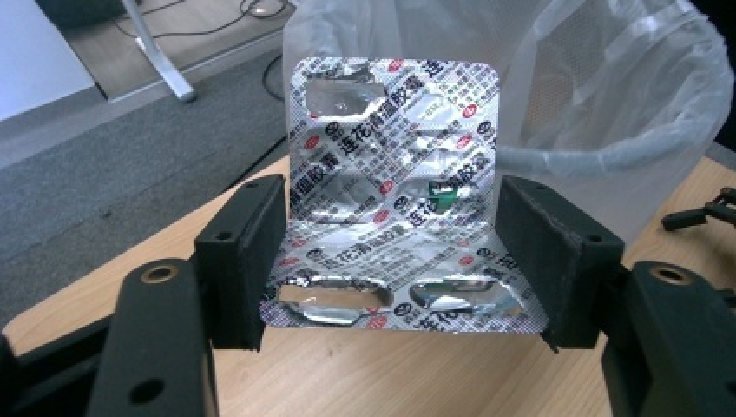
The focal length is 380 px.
Q1. What is the distance between the surface at [37, 129] and the surface at [164, 61], measured point to point? (in metres)
A1. approximately 0.52 m

Q2. Looking at this photo, what's the depth of the surface at [243, 77]? (in metres)
A2. approximately 1.59 m

Q3. Please determine whether the surface at [361, 68] is closer to the camera than the surface at [164, 61]. Return a boolean.
A3. true

Q4. how much behind the surface at [650, 152] is the surface at [247, 58]
(in metres)
A4. approximately 1.51 m

Q5. Measure how far the surface at [257, 148] and the surface at [247, 58] are from each other. (in metres)
A5. approximately 0.56 m

Q6. What's the spatial distance between the surface at [650, 152] and the surface at [361, 68]? (in metres)
A6. approximately 0.13 m

Q7. How far does the surface at [37, 129] lie from the point of view of this shot? (in metres)
A7. approximately 1.39 m

